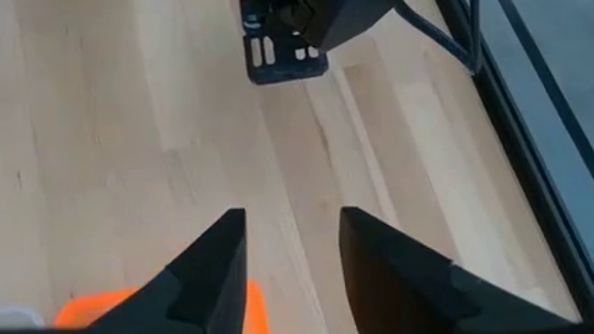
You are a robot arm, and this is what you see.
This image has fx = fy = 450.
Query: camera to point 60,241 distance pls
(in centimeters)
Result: Roughly 31.2 centimeters from the viewpoint.
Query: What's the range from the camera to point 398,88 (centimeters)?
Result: It's 45.8 centimeters away.
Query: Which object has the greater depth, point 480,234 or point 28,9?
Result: Looks like point 480,234.
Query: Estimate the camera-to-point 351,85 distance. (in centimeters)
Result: The depth is 44.1 centimeters.
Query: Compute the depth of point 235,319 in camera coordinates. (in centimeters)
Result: Roughly 8.1 centimeters.
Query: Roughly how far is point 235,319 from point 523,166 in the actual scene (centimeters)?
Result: ~44.3 centimeters
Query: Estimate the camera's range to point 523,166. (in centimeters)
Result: I'd estimate 45.9 centimeters.
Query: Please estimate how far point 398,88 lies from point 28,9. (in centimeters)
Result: I'd say 34.7 centimeters.
